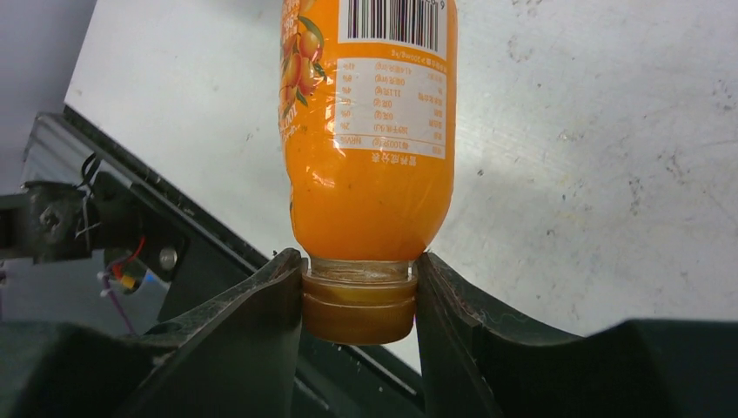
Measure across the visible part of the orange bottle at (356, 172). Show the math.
Actual size ≈ 5.0 cm
Endpoints: (288, 172), (452, 172)
Size in pixels = 452 - 288 = 164 px
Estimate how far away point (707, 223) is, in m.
0.276
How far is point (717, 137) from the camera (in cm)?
27.4
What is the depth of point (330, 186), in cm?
10.6
